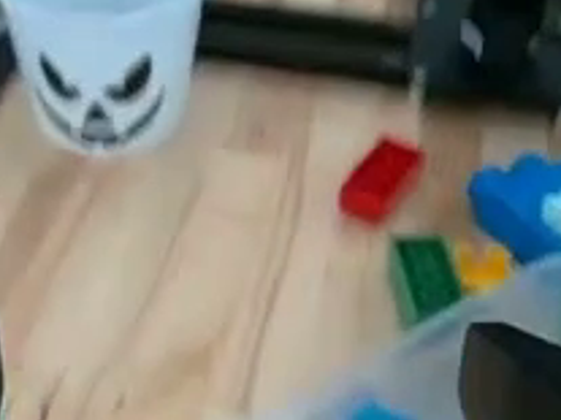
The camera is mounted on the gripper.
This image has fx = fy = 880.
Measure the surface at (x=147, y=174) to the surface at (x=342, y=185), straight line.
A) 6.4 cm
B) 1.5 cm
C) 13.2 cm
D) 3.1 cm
C) 13.2 cm
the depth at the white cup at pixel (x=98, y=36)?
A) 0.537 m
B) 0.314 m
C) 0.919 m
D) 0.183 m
A) 0.537 m
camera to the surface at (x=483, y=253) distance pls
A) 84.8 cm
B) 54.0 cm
B) 54.0 cm
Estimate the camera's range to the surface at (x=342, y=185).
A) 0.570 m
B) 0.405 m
A) 0.570 m
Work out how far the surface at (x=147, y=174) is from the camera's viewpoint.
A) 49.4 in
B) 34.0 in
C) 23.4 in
C) 23.4 in
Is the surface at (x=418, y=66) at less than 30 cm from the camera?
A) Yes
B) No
B) No
